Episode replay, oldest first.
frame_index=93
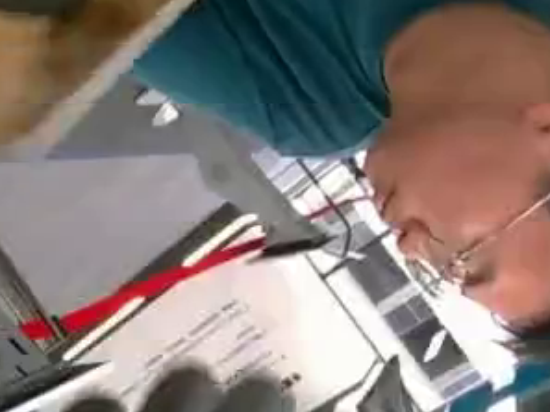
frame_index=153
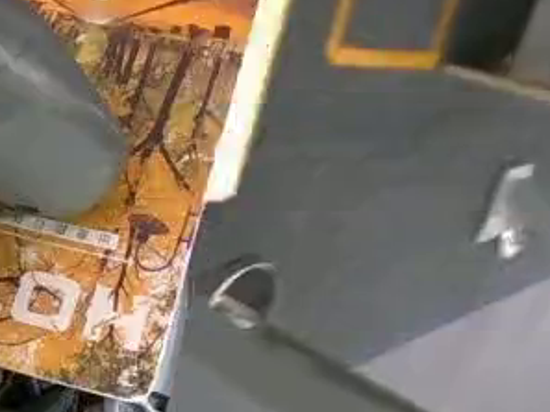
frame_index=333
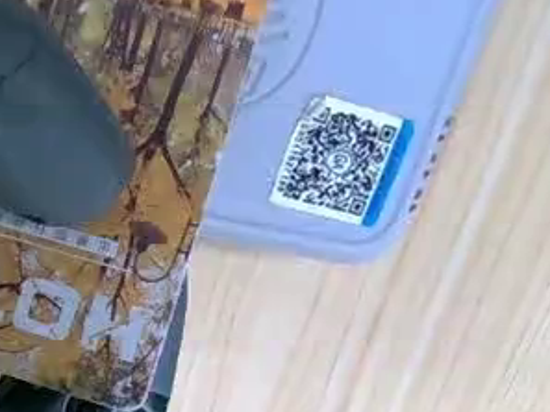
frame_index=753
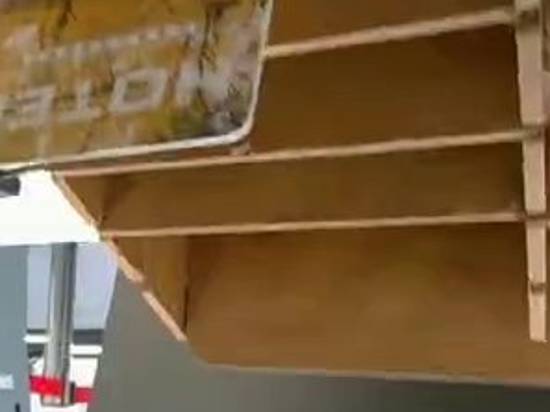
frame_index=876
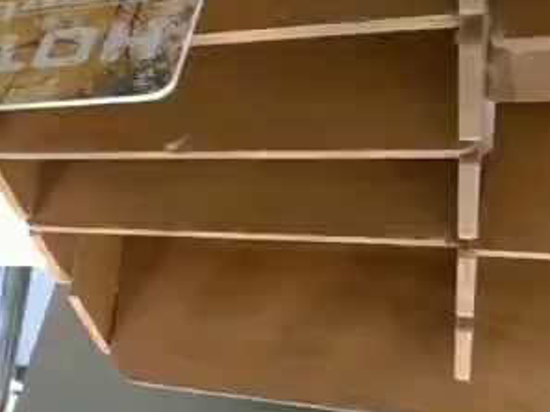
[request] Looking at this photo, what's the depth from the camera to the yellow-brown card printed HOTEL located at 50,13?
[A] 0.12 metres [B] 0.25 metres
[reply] A
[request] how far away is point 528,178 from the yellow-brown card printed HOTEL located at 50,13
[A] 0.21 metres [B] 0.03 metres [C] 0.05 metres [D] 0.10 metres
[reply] D
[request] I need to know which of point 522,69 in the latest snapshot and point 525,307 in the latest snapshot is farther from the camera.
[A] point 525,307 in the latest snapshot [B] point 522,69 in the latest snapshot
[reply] A
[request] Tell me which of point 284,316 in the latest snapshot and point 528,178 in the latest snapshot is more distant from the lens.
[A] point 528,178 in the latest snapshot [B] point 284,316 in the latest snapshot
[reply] B
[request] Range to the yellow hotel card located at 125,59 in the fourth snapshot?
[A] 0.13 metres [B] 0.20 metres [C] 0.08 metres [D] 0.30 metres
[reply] A
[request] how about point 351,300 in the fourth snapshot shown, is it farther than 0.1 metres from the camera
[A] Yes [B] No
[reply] A
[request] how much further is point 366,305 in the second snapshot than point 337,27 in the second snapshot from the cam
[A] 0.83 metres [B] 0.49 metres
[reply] A
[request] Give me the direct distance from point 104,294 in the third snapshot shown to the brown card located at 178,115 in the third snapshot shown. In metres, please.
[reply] 0.03 metres
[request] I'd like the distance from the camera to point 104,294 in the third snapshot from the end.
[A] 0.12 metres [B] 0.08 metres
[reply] A
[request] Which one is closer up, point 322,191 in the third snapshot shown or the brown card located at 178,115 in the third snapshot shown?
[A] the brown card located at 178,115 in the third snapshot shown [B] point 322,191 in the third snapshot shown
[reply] A
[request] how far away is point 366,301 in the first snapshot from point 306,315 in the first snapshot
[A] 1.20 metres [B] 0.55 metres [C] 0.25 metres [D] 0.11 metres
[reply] B
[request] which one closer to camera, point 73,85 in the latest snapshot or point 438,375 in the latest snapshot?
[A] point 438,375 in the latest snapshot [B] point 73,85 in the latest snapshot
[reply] B
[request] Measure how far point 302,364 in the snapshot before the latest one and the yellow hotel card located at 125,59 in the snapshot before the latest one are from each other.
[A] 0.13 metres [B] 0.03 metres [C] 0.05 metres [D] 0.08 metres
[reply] A
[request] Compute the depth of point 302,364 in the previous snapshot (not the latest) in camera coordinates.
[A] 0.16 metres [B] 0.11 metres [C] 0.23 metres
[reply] C
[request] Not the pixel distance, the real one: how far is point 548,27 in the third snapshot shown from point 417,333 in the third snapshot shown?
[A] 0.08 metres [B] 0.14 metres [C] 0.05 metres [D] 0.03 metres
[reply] A
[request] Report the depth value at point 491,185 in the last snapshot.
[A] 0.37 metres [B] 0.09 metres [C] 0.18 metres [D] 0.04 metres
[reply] C
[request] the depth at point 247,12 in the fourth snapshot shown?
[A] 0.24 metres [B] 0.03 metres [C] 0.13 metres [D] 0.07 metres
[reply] C
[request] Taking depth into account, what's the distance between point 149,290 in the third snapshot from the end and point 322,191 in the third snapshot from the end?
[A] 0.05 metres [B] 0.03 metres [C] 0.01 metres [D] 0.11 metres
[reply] A
